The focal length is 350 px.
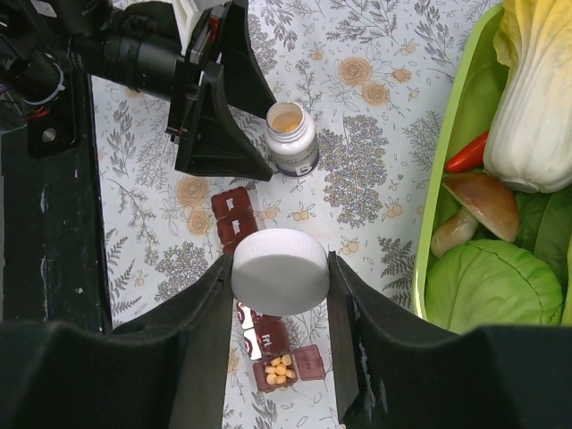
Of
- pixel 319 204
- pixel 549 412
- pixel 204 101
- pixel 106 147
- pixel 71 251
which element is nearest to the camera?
pixel 549 412

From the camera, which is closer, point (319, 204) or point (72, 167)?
point (319, 204)

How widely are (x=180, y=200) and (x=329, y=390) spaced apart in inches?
14.45

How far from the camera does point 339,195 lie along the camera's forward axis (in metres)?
0.376

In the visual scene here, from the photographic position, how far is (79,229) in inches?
16.41

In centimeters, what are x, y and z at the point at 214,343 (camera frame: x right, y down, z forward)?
(-1.3, 2.2, 6.3)

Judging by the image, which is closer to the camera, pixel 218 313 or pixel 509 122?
pixel 218 313

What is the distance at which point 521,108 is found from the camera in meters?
0.270

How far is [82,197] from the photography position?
0.430m

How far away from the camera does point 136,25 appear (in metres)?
0.265

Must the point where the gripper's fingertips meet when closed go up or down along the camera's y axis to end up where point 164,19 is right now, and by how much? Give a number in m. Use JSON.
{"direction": "up", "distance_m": 0.174}

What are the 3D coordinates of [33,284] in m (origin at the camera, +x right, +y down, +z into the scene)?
(-0.293, 0.077, 0.402)

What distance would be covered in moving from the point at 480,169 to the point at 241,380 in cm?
34.9

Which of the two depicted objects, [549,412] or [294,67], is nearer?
[549,412]

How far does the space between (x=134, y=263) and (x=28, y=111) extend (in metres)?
0.274

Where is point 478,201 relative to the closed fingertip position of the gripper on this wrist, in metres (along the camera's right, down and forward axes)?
(0.157, -0.033, 0.132)

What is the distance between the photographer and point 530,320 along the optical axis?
23.0cm

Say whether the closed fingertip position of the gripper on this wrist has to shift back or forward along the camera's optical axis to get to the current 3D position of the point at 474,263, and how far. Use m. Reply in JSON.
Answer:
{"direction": "forward", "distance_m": 0.108}

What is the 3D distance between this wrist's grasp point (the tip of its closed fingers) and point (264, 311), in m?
0.021

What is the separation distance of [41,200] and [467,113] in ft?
1.685

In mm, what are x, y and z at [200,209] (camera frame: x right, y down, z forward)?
(-97, -10, 396)

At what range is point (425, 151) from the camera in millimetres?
375

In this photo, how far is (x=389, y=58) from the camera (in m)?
0.414

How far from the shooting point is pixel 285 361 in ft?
1.066

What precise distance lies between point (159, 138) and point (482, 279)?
376 millimetres

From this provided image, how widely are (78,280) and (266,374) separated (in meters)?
0.243

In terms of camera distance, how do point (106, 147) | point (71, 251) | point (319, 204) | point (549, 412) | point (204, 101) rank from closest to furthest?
point (549, 412), point (204, 101), point (319, 204), point (71, 251), point (106, 147)
